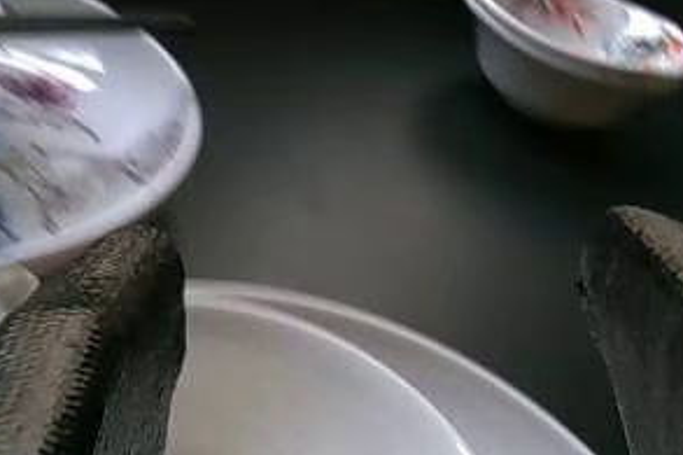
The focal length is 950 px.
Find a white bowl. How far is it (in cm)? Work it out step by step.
Position in the image: (583, 59)
Opposite edges: (467, 6), (662, 97)
Apparent span = sqrt((662 - 467)^2 + (97 - 6)^2) = 215 px
Real span: about 11.1 cm
Depth = focal length * real span / apparent span = 950 * 11.1 / 215 = 49.0 cm
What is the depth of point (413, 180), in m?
0.428
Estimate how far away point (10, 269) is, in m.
0.261
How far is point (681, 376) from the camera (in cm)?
8.0
